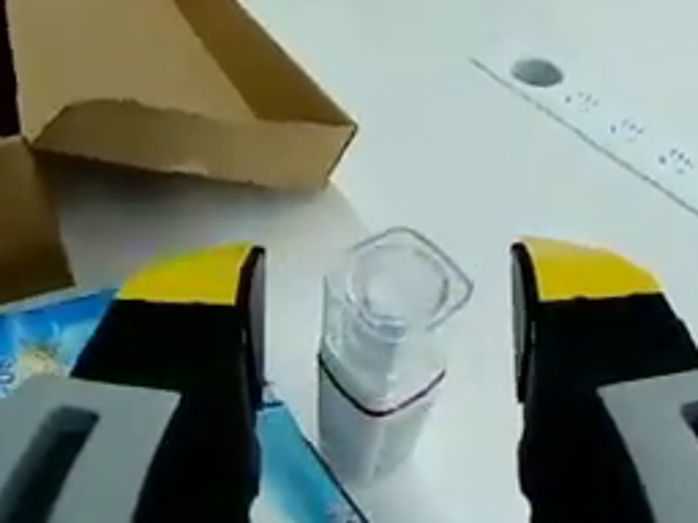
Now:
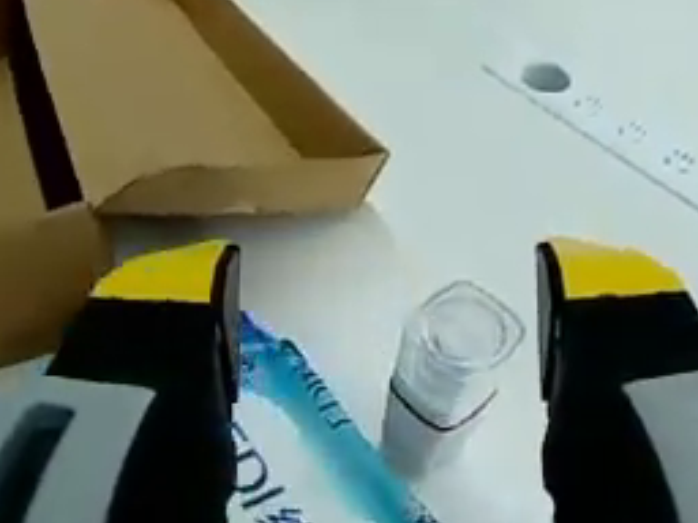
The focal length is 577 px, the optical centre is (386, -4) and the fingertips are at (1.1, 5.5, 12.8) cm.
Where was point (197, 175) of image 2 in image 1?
[136, 116]
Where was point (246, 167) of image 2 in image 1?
[189, 113]
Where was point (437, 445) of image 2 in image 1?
[376, 437]
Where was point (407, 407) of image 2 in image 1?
[336, 385]
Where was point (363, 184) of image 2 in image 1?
[329, 159]
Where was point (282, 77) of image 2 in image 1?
[251, 44]
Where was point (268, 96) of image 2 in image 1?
[234, 63]
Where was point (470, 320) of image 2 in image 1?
[405, 270]
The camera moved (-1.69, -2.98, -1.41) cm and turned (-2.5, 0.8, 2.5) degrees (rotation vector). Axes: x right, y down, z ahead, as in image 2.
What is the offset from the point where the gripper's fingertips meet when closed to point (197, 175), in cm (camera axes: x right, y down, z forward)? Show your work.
Match in image 1: (136, 116)
Lens distortion: noticeable, but triangulation still works here
With the camera's turn undone = (136, 116) rotated by (2.5, -0.8, -2.5) degrees = (133, 102)
Parallax in y = 102 - 175 = -73 px
Pixels from centre = 102 - (-4) = 106 px
Depth = (focal length * move down - pixels from centre * move ahead) / parallax = (577 * (-2.98) - 106 * (-1.41)) / (-73) = (-1719.46 - (-149.46)) / (-73) = -1570 / (-73) = 21.5 cm
Right of the camera ≈ -7.6 cm
Down from the camera ≈ 7.2 cm
From the fingertips = (right, down, depth) - fingertips = (-7.6, 7.2, 21.5) - (1.1, 5.5, 12.8) = (-8.7, 1.7, 8.7) cm
Between the fingers? no
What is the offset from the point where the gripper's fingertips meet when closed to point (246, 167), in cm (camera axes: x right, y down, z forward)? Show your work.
Match in image 1: (189, 113)
Lens distortion: small
With the camera's turn undone = (189, 113) rotated by (2.5, -0.8, -2.5) degrees = (186, 96)
Parallax in y = 96 - 167 = -71 px
Pixels from centre = 96 - (-4) = 100 px
Depth = (focal length * move down - pixels from centre * move ahead) / parallax = (577 * (-2.98) - 100 * (-1.41)) / (-71) = (-1719.46 - (-141)) / (-71) = -1578.46 / (-71) = 22.2 cm
Right of the camera ≈ -5.7 cm
Down from the camera ≈ 7.0 cm
From the fingertips = (right, down, depth) - fingertips = (-5.7, 7.0, 22.2) - (1.1, 5.5, 12.8) = (-6.8, 1.5, 9.4) cm
Between the fingers? no
